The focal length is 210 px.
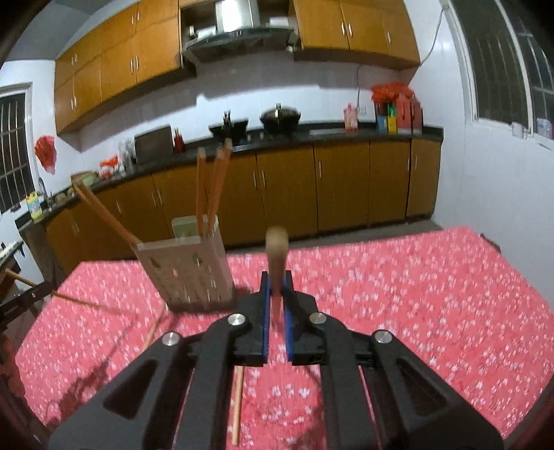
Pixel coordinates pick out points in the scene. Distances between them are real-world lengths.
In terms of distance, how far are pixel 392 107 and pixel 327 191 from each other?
3.577ft

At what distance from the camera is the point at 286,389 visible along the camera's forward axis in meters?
0.196

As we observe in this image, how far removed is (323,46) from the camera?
113.8 centimetres

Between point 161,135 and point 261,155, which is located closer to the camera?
point 261,155

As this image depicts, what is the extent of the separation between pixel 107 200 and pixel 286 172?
145.2 cm

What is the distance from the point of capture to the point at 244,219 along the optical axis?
1.507 m

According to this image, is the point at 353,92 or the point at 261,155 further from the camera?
the point at 353,92

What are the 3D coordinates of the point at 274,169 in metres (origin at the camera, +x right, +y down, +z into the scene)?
(-0.010, -0.368, 1.359)

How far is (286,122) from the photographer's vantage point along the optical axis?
1.429 meters

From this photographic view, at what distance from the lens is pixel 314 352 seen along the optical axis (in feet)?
0.203

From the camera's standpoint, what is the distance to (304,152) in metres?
1.319

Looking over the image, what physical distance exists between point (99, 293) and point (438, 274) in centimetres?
74.2

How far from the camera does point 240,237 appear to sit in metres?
1.569

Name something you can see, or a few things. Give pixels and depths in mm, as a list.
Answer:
- holder (189,270): 280 mm

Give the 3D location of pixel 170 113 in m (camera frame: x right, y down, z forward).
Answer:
(-0.975, -1.044, 1.593)

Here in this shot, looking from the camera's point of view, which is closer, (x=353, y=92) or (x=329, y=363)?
(x=329, y=363)

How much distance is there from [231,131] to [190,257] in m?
1.344

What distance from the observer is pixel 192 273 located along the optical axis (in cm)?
28.3
